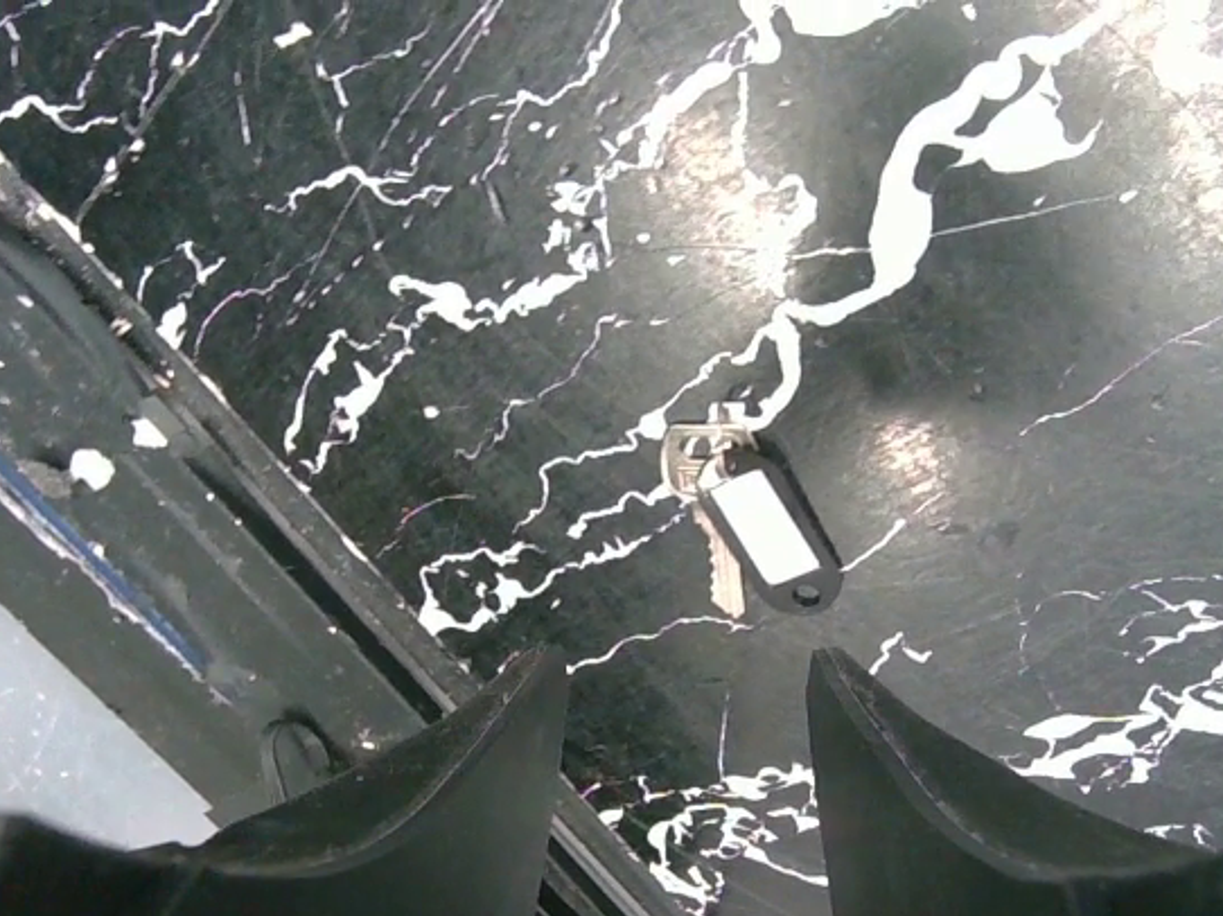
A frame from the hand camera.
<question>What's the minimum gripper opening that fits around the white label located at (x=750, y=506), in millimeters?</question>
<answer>I'd say 14 mm.</answer>
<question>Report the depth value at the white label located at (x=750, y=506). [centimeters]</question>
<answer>It's 21.1 cm away.</answer>
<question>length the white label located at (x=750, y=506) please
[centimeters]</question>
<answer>Best guess, 3.0 cm.</answer>
